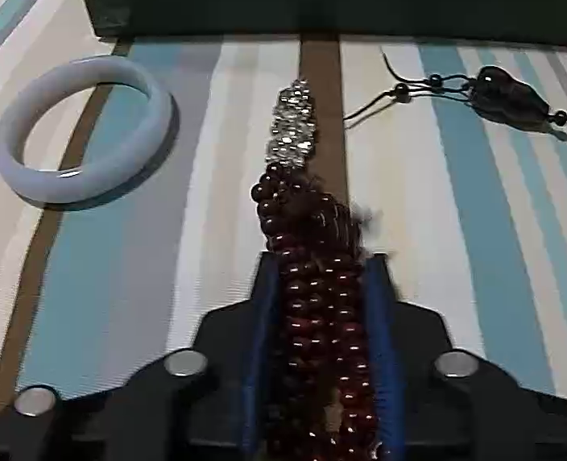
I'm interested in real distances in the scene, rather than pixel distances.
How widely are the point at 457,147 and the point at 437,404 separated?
107 mm

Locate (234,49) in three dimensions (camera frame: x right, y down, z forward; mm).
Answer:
(-21, -73, 193)

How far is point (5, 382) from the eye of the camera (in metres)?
0.117

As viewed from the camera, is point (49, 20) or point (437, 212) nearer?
point (437, 212)

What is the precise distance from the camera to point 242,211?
14.7 cm

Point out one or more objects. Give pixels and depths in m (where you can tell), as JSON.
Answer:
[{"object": "dark red bead strand", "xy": [316, 273]}, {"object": "green tray", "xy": [405, 7], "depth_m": 0.183}]

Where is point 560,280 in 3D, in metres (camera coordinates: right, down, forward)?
(0.080, 0.017, 0.129)

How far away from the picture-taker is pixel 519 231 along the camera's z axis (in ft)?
0.456

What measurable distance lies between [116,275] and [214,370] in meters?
0.065

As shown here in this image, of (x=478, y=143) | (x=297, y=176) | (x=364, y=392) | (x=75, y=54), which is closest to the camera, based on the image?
(x=364, y=392)

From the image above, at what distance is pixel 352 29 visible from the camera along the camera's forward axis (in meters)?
0.195

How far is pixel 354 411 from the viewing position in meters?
0.105

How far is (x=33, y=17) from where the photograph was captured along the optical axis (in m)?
0.218

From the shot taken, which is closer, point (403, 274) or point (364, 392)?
point (364, 392)

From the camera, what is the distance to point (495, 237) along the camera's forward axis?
13.9 cm

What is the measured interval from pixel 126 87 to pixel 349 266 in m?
0.118

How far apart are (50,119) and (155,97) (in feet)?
0.149

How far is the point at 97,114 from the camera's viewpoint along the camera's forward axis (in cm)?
17.4
